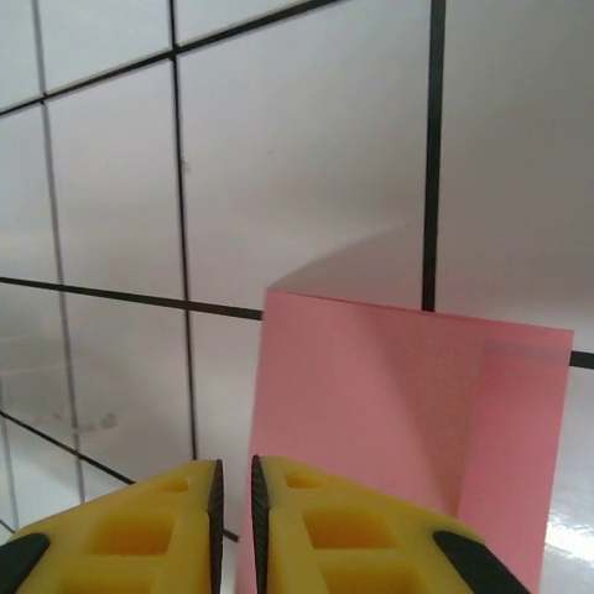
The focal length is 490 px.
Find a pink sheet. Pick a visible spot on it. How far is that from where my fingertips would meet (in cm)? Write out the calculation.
Where the fingertips would meet: at (238, 482), depth ≈ 9.3 cm
Pink sheet: at (434, 408), depth ≈ 13.5 cm
Ahead = object depth - fingertip depth = 13.5 - 9.3 = 4.2 cm
Right of the fingertips ≈ 5.6 cm
Down from the fingertips ≈ -0.5 cm
Straight-line distance = √(ahead² + right² + down²) = √(4.2² + 5.6² + (-0.5)²) = 7.0 cm
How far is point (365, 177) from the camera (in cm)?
14.7
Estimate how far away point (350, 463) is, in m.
0.156
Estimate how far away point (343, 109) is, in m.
0.148
